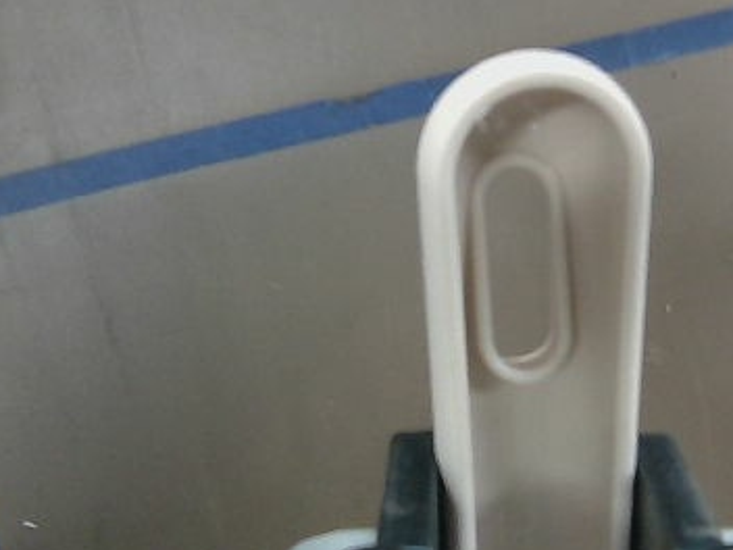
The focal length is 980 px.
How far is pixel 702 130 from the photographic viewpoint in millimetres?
254

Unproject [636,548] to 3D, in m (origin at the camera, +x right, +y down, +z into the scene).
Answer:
(0.041, 0.042, 0.147)

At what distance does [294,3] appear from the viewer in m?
0.254

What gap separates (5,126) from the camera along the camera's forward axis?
0.261 m

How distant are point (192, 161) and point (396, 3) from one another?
0.222 ft

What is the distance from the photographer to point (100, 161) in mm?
261

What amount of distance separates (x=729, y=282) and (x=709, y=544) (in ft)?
0.516

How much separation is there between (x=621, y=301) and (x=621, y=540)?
38 millimetres

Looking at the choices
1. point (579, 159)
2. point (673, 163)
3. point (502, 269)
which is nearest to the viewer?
point (579, 159)

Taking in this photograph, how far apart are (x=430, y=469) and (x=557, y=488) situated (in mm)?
21

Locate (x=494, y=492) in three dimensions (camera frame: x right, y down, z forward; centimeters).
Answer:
(2.0, 3.4, 15.2)

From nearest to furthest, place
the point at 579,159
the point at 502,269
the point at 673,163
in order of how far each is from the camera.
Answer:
the point at 579,159 < the point at 502,269 < the point at 673,163

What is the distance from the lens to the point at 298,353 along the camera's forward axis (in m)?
0.265

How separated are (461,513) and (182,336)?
0.459 ft

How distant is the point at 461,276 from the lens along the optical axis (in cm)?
13.4

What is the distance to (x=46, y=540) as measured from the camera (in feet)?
0.898

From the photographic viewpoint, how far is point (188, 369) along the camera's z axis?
0.875ft

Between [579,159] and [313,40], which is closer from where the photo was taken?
[579,159]

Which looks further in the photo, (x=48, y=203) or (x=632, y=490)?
(x=48, y=203)

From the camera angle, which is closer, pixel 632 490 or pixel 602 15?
pixel 632 490

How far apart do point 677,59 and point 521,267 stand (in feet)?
0.244

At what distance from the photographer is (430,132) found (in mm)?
127

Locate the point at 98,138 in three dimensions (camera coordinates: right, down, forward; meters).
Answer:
(-0.069, -0.036, 0.261)
